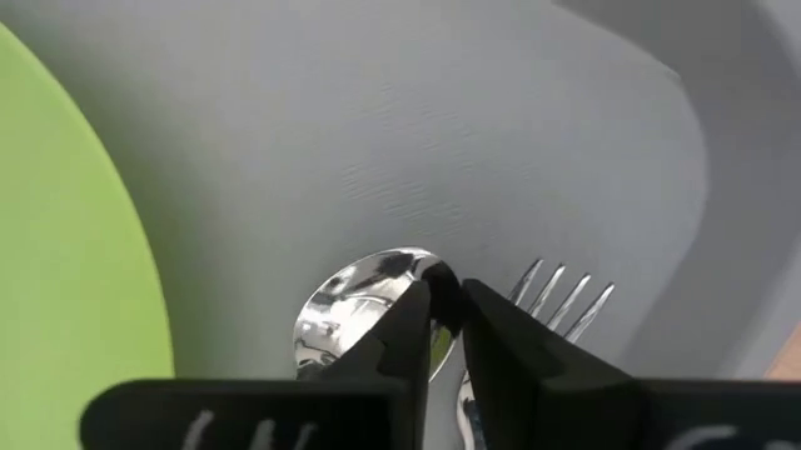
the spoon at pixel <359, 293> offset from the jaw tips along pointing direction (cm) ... 1.3
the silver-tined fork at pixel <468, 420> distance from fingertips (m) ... 0.047
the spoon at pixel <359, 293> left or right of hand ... left
